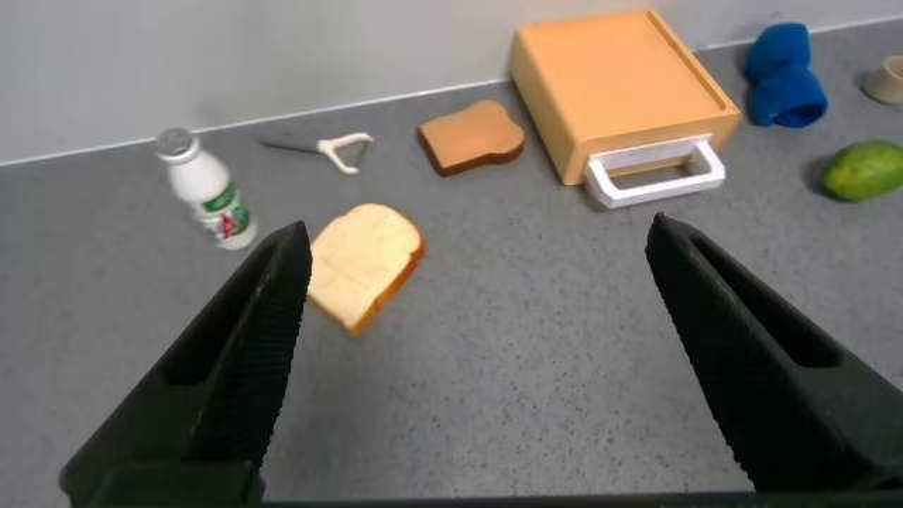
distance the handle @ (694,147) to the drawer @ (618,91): 10.9 centimeters
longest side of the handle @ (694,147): 15.1 centimeters
